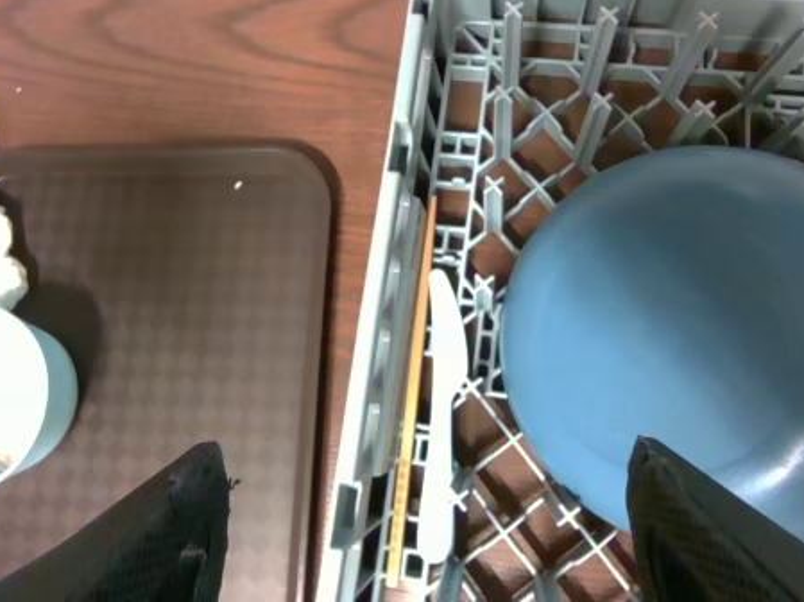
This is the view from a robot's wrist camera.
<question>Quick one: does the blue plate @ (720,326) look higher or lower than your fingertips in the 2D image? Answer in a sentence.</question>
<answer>The blue plate @ (720,326) is higher in the 2D image.</answer>
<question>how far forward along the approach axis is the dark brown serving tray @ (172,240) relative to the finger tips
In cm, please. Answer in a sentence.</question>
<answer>I'd say 31.6 centimeters.</answer>
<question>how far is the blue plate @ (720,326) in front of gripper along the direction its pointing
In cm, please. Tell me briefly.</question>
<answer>Still 13.7 centimeters.</answer>
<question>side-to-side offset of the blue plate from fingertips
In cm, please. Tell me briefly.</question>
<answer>11.8 centimeters right or so.</answer>
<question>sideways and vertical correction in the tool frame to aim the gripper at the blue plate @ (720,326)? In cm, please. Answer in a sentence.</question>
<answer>You'd move 11.8 centimeters right and 4.6 centimeters down.</answer>
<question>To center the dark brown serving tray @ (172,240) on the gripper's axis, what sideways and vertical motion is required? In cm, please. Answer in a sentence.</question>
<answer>It's 18.8 centimeters left and 7.8 centimeters down.</answer>
